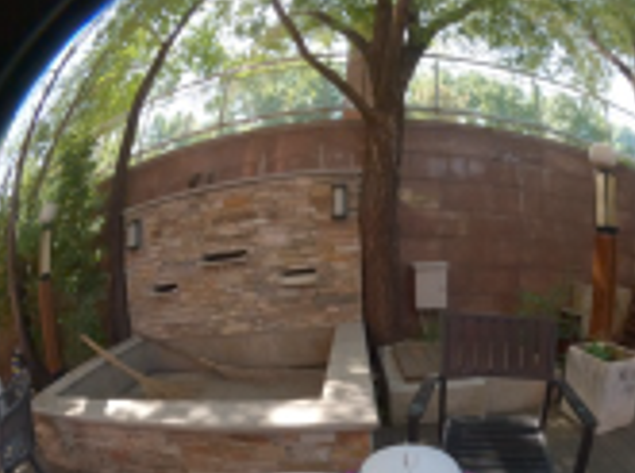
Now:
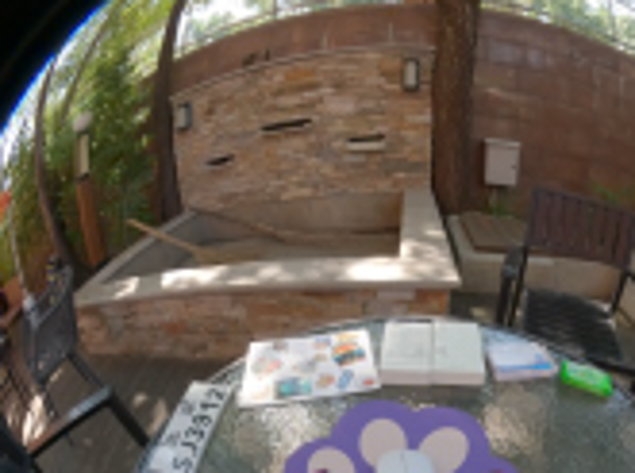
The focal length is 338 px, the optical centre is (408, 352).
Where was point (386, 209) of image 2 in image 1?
[321, 344]
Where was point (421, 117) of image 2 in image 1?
[350, 247]
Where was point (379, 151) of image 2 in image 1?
[311, 285]
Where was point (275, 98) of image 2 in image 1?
[215, 226]
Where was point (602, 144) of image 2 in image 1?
[530, 247]
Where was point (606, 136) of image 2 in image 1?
[533, 238]
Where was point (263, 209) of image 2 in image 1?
[205, 342]
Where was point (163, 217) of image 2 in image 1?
[114, 338]
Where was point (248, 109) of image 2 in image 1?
[190, 236]
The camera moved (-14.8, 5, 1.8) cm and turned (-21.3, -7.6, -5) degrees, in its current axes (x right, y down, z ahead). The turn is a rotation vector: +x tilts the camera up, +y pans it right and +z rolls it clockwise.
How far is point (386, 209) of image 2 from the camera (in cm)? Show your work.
Match in image 1: (321, 344)
Lens distortion: too large to triangulate
Depth ≈ 290.6 cm
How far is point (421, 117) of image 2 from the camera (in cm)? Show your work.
Match in image 1: (350, 247)
Lens distortion: too large to triangulate
Depth ≈ 237.4 cm
